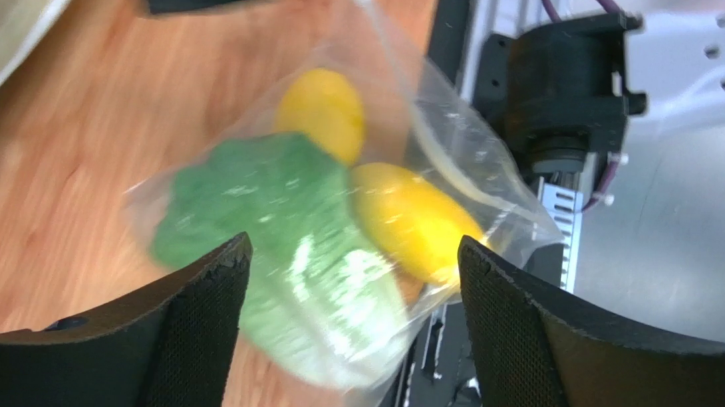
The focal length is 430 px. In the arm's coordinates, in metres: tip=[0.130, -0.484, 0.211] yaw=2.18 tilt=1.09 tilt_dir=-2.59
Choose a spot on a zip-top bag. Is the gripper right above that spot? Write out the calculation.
Zip-top bag: pixel (453, 148)
Where the gripper would land: (332, 262)
Error right in the image ≈ 0.109 m
Error up in the image ≈ 0.104 m
Image right, in the arm's axes = (cos(yaw), sin(yaw)) = (cos(2.18), sin(2.18)) = (-0.572, 0.820)
Image up, in the arm's axes = (-sin(yaw), cos(yaw)) = (-0.820, -0.572)
Move = error right · image right + error up · image up = 0.109 · (-0.572, 0.820) + 0.104 · (-0.820, -0.572) = (-0.148, 0.030) m
New position = tip + move = (0.130, -0.484) + (-0.148, 0.030) = (-0.018, -0.454) m
Distance to move = √((-0.148)² + 0.030²) = 0.151 m
Lined up (within 0.02 m)? 0.151 ≥ 0.02, so no
